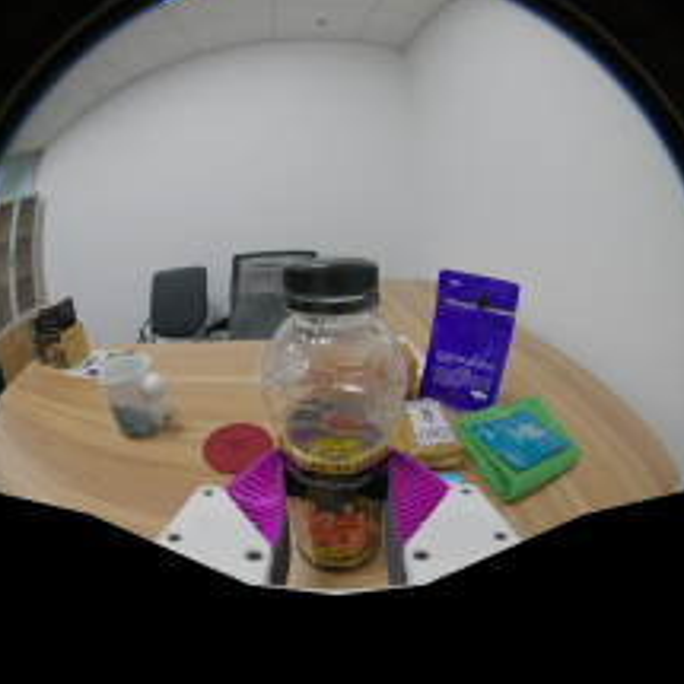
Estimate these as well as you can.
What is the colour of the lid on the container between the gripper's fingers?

Black

Depth of the purple pouch @ column 472, row 332 from the viewer?

roughly 36 cm

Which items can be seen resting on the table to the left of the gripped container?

A mug, a round flat disc and some items at the far edge

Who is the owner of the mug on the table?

The photo does not show who owns it.

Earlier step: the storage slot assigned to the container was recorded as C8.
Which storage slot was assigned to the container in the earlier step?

C8

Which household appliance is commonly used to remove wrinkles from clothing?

An iron

